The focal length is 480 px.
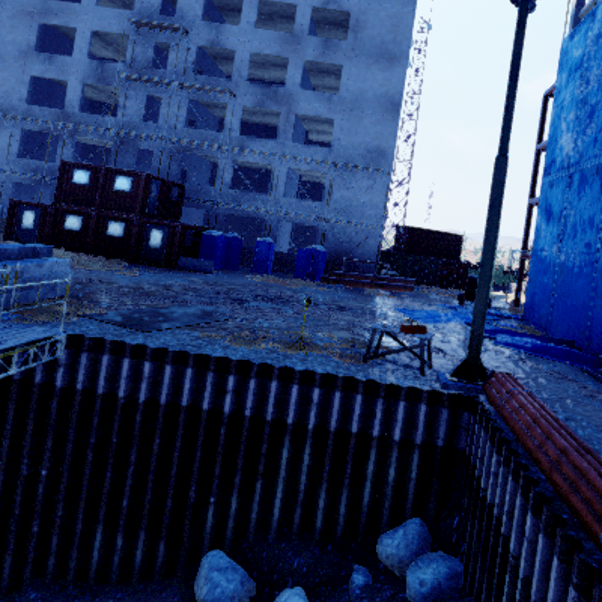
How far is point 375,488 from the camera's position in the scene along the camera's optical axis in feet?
38.8

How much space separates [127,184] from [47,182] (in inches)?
508

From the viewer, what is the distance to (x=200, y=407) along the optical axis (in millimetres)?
12154

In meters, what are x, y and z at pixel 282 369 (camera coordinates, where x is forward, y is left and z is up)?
(11.76, 0.36, -1.52)

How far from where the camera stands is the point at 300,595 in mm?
10130

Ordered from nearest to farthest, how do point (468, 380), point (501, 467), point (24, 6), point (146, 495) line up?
point (501, 467) → point (468, 380) → point (146, 495) → point (24, 6)

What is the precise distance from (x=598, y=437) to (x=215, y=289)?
16855mm

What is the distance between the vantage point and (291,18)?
121 feet

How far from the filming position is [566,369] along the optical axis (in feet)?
50.0

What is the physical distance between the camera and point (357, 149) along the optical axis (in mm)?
33707

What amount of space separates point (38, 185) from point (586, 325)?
41.0 metres

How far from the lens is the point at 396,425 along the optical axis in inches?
450

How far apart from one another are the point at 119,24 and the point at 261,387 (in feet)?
114

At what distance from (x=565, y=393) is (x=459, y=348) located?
14.6 ft

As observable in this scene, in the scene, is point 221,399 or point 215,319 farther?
point 215,319

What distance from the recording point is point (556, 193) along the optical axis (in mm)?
22601

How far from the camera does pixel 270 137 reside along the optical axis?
139 feet

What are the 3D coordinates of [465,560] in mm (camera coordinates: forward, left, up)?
(10368, -3452, -5239)

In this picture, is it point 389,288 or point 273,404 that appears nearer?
point 273,404

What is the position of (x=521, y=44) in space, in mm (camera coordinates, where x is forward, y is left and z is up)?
(10566, -5456, 6342)

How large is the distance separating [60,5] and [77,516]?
123 feet

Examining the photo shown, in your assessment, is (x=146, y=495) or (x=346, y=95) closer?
(x=146, y=495)

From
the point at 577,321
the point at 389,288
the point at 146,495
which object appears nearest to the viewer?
the point at 146,495
